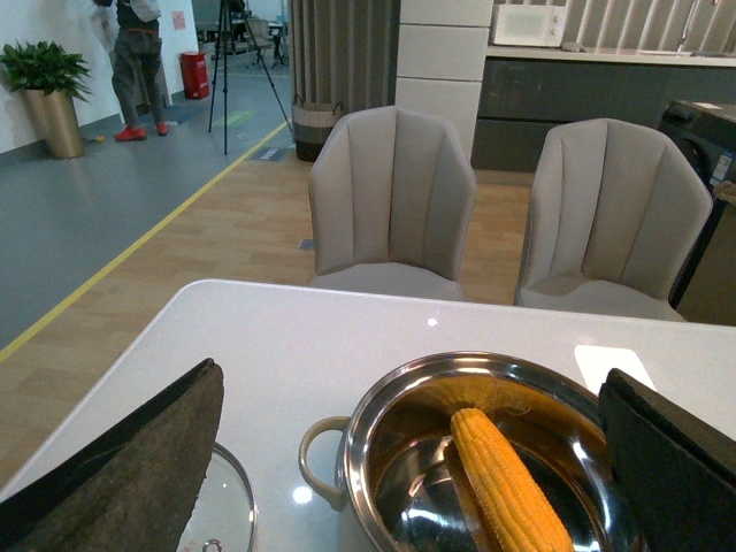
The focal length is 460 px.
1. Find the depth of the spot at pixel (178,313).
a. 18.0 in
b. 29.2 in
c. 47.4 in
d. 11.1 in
b. 29.2 in
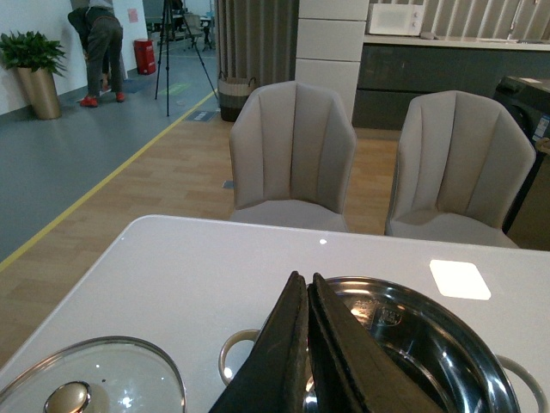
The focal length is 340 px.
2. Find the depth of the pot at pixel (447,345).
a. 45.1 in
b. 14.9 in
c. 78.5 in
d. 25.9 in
b. 14.9 in
